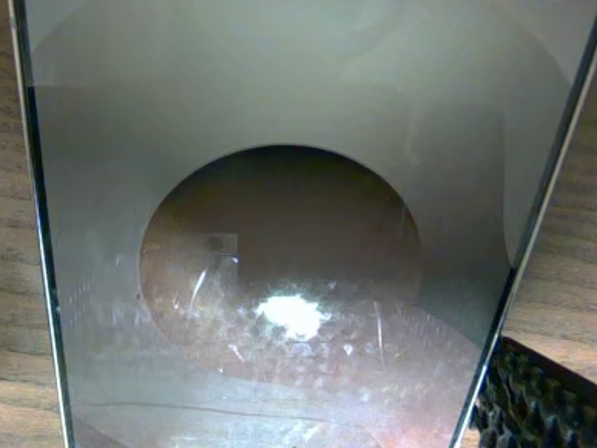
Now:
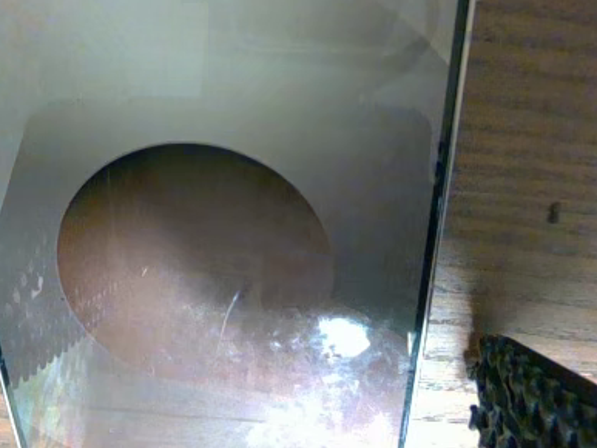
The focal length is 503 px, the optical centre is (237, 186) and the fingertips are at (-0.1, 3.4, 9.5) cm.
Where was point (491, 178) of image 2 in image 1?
[567, 193]
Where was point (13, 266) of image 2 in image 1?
[89, 259]
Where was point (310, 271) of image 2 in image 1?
[398, 277]
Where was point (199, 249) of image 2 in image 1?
[290, 251]
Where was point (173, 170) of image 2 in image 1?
[277, 171]
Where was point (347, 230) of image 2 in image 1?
[442, 240]
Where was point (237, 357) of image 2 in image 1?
[310, 358]
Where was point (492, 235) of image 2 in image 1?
[557, 247]
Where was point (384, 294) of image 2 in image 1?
[465, 302]
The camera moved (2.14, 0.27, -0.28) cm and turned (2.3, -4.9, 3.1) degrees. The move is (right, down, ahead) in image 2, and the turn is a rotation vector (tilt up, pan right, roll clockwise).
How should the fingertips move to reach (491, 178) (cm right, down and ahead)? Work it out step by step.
Match in image 1: (567, 193)
Lens distortion: small
With the camera's turn undone = (567, 193) rotated by (-2.3, 4.9, -3.1) degrees = (633, 194)
Shift in x = 633 − 491 = 142 px
Pixels from centre = 633 − 237 = 396 px
Depth = (focal length × move right − pixels from centre × move ahead) / shift = (503 × 2.14 − 396 × (-0.28)) / 142 = (1076.42 − (-110.88)) / 142 = 1187.3 / 142 = 8.4 cm
Right of the camera = (x − centre x) × depth / focal length = (491 − 237) × 8.4 / 503 = 4.2 cm
Down from the camera = (y − centre y) × depth / focal length = (178 − 186) × 8.4 / 503 = -0.1 cm
From the fingertips = (right, down, depth) − fingertips = (4.2, -0.1, 8.4) − (-0.1, 3.4, 9.5) = (4.3, -3.5, -1.1) cm
Between the fingers? no
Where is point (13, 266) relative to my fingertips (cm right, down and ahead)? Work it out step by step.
Match in image 1: (89, 259)
Lens distortion: small
With the camera's turn undone = (89, 259) rotated by (-2.3, 4.9, -3.1) degrees = (138, 285)
Shift in x = 138 − 13 = 125 px
Pixels from centre = 138 − 237 = -99 px
Depth = (focal length × move right − pixels from centre × move ahead) / shift = (503 × 2.14 − (-99) × (-0.28)) / 125 = (1076.42 − 27.72) / 125 = 1048.7 / 125 = 8.4 cm
Right of the camera = (x − centre x) × depth / focal length = (13 − 237) × 8.4 / 503 = -3.7 cm
Down from the camera = (y − centre y) × depth / focal length = (266 − 186) × 8.4 / 503 = 1.3 cm
From the fingertips = (right, down, depth) − fingertips = (-3.7, 1.3, 8.4) − (-0.1, 3.4, 9.5) = (-3.6, -2.1, -1.1) cm
Between the fingers? no
